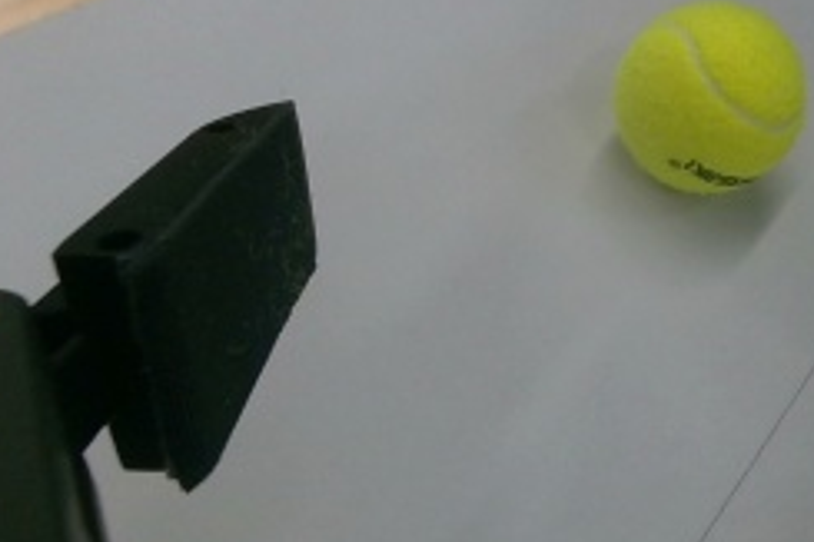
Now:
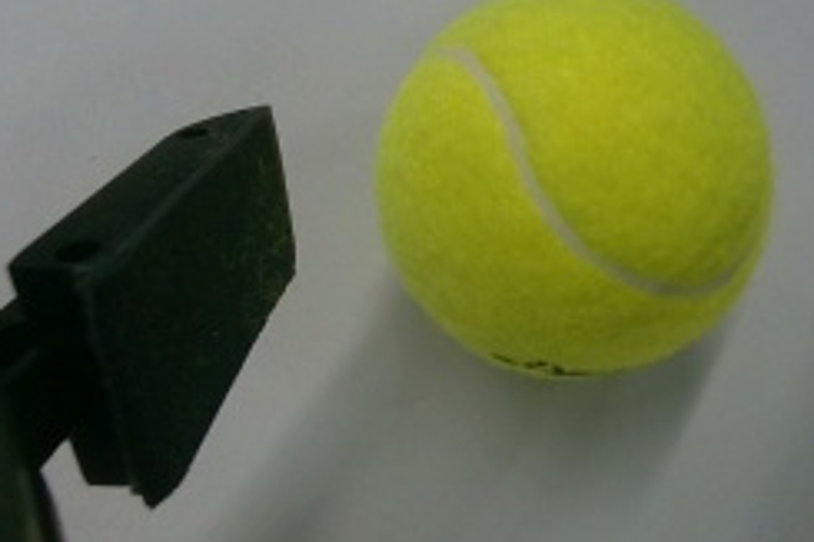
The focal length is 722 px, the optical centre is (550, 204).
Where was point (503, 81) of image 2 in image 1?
[690, 28]
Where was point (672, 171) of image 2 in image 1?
[760, 68]
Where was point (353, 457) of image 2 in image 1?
[585, 225]
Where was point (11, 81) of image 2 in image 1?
[409, 46]
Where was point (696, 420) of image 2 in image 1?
[761, 240]
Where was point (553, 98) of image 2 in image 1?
[711, 34]
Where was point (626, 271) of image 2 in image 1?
[738, 107]
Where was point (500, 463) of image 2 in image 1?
[658, 240]
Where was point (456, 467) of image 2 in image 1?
[636, 237]
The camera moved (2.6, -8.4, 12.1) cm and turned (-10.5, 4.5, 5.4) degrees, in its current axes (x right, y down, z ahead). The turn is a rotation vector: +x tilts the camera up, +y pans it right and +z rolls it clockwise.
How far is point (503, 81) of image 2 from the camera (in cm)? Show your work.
Same point in image 1: (690, 28)
Lens distortion: small
Corrected for the turn = (690, 28) rotated by (10.5, -4.5, -5.4) degrees = (615, -128)
Parallax in y = -128 - 81 = -209 px
Pixels from centre = -128 - 204 = -332 px
Depth = (focal length × move down - pixels from centre × move ahead) / parallax = (722 × (-8.4) - (-332) × 12.1) / (-209) = (-6064.8 - (-4017.2)) / (-209) = -2047.6 / (-209) = 9.8 cm
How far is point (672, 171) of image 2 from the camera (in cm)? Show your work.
Same point in image 1: (760, 68)
Lens distortion: small
Corrected for the turn = (760, 68) rotated by (10.5, -4.5, -5.4) degrees = (689, -89)
Parallax in y = -89 - 171 = -260 px
Pixels from centre = -89 - 204 = -293 px
Depth = (focal length × move down - pixels from centre × move ahead) / parallax = (722 × (-8.4) - (-293) × 12.1) / (-260) = (-6064.8 - (-3545.3)) / (-260) = -2519.5 / (-260) = 9.7 cm
